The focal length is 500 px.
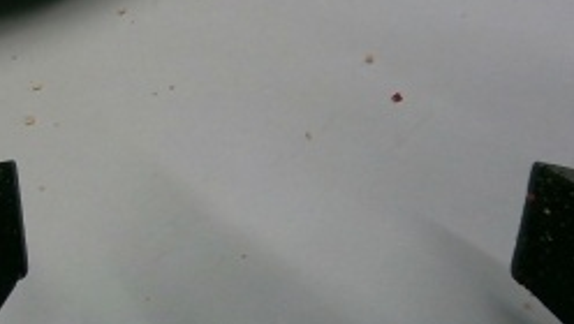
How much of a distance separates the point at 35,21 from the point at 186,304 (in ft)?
0.39

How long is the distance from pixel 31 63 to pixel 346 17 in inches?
4.07

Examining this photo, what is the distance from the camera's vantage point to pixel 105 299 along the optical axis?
0.375 ft

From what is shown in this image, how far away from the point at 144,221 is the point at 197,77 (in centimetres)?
4.8

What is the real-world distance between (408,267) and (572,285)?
0.122ft

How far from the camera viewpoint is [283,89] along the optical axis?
144 millimetres

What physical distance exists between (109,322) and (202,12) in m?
0.10

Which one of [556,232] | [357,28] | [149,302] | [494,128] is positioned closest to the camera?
[556,232]

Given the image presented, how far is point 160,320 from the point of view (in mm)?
112

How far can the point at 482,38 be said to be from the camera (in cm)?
15.0

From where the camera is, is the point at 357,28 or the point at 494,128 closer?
the point at 494,128

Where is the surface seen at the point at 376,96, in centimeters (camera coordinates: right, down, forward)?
(2.4, -1.8, 14.1)

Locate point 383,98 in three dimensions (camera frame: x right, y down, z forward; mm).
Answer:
(26, -17, 141)

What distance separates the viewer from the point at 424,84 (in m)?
0.14

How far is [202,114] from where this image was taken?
0.463 feet

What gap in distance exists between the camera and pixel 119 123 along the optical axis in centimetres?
14.1

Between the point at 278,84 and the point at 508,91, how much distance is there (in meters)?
0.06

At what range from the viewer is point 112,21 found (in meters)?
0.16

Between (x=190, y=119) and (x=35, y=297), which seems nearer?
(x=35, y=297)

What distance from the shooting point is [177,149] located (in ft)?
0.44

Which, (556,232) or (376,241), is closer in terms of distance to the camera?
(556,232)

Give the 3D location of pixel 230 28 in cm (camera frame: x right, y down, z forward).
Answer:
(-1.8, -4.3, 15.8)

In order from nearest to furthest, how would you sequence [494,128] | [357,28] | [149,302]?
[149,302] → [494,128] → [357,28]
